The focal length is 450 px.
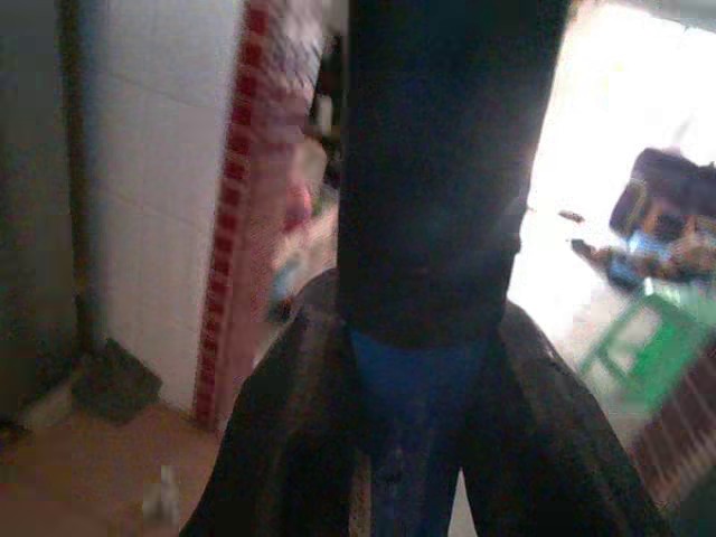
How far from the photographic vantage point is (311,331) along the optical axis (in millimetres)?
69

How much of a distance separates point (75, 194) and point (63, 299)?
0.710 feet

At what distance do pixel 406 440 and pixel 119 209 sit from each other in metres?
1.069

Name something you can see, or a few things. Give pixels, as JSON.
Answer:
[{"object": "black handle cap", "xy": [436, 157]}]

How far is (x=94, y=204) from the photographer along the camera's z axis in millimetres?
987

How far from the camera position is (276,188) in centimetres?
90.5

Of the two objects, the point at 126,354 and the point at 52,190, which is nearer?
the point at 52,190

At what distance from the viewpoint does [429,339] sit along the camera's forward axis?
2.52 inches

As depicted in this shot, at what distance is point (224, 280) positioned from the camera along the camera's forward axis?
3.029ft

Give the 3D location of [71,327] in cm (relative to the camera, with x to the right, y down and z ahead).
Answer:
(-61.6, 14.0, 98.0)

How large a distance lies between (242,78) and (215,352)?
569 millimetres

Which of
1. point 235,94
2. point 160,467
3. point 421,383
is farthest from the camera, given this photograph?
point 160,467

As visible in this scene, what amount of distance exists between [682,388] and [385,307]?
1054 millimetres

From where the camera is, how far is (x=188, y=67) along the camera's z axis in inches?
32.57

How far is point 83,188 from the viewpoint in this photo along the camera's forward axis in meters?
0.941

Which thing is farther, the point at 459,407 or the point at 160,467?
the point at 160,467

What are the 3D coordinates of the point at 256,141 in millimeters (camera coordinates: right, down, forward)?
(-180, -214, 813)

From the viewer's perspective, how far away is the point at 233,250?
2.945 ft
